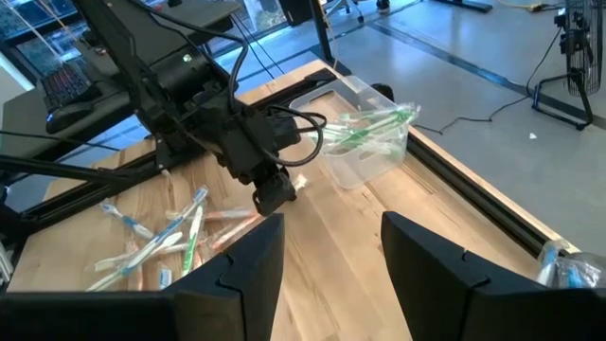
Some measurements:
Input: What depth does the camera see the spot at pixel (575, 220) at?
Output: 1191 mm
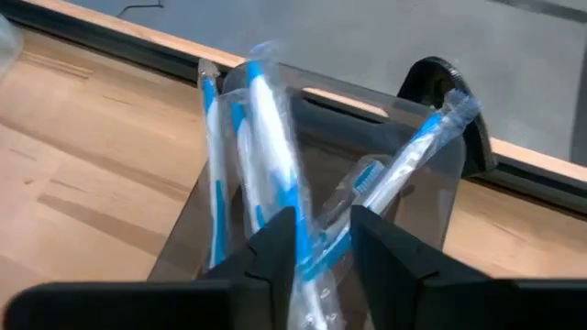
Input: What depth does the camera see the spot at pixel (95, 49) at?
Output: 281 mm
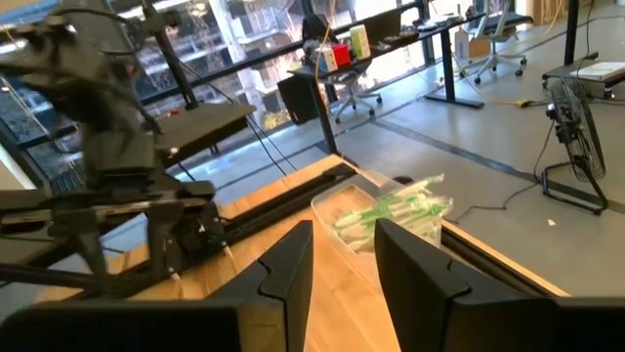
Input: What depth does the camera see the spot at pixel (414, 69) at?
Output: 4318 mm
